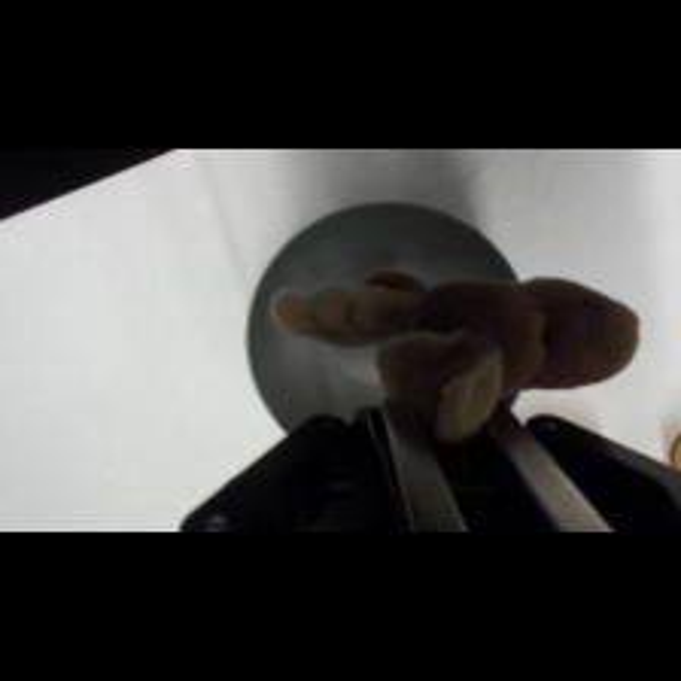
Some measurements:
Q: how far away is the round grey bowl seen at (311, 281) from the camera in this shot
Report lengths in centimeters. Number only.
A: 26.5
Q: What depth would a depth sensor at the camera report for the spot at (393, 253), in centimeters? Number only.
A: 26.2
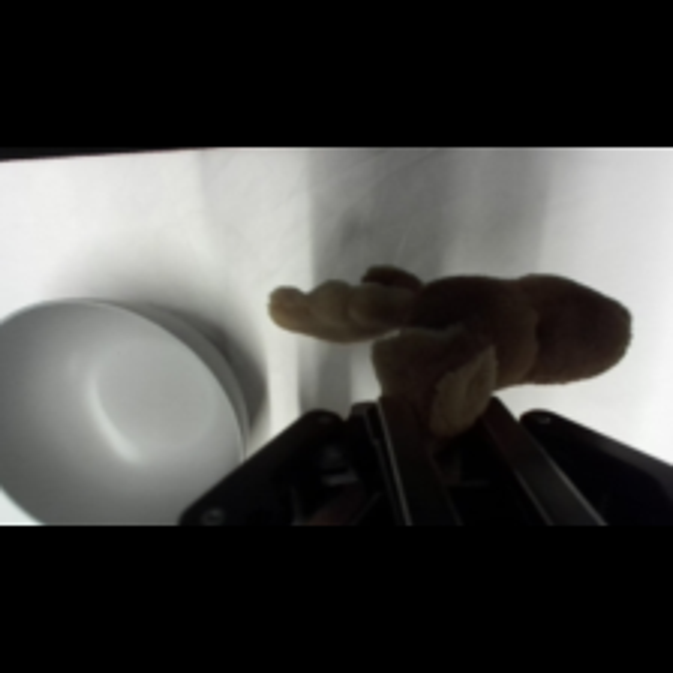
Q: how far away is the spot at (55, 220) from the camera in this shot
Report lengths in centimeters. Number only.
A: 24.3
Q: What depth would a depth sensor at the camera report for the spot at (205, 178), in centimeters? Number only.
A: 22.8
